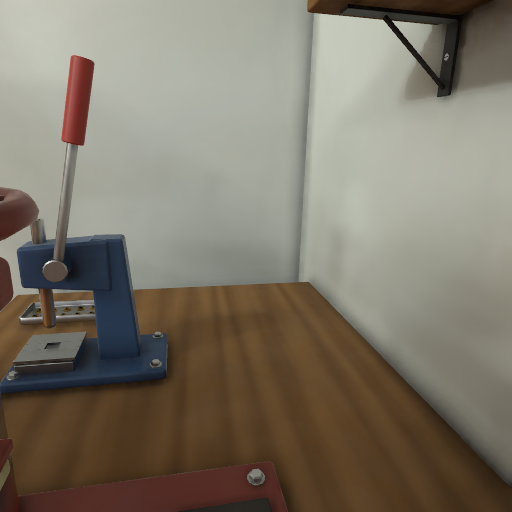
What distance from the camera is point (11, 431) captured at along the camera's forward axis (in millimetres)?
421

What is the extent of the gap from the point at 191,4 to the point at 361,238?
0.579 meters

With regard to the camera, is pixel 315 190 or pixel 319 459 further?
pixel 315 190

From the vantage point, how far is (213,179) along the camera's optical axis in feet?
2.913

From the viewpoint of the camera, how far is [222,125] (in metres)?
0.860

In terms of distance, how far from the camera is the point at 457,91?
42.4cm

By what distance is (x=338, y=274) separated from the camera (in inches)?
29.55

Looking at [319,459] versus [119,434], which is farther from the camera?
[119,434]

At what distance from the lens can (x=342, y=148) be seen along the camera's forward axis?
2.348 ft

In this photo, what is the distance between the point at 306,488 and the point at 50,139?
783mm

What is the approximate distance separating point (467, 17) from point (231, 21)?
53.8cm

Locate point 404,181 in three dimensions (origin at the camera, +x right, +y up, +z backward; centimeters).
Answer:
(19.9, 10.0, -52.7)

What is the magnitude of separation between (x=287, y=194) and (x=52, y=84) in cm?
53.7

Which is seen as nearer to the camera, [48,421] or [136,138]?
[48,421]

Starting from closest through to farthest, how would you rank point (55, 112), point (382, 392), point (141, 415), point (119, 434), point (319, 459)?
point (319, 459), point (119, 434), point (141, 415), point (382, 392), point (55, 112)

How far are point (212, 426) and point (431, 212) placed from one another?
14.05 inches

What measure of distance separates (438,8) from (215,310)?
557 mm

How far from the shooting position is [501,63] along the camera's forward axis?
367 mm

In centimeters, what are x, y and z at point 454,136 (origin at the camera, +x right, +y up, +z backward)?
(21.8, 13.1, -43.1)

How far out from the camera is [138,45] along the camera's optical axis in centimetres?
78.7

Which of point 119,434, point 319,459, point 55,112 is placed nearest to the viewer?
point 319,459

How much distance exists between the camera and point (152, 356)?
21.46 inches

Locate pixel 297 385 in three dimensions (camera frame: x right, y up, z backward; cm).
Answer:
(5.4, -17.0, -51.5)
